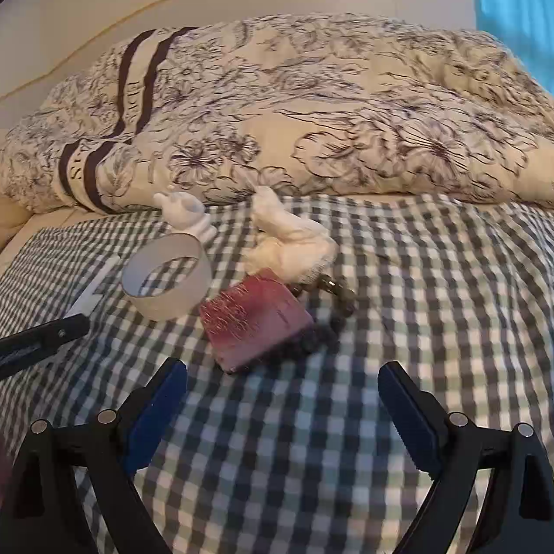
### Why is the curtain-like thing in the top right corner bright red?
It isn't red; it's a bright turquoise blue.

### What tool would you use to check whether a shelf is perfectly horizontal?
A spirit level

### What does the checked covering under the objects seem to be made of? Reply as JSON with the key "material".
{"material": "fabric"}

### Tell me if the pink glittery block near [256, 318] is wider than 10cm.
No

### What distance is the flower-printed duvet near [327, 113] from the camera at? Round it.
Approx. 25cm

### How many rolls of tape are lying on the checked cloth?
Just one

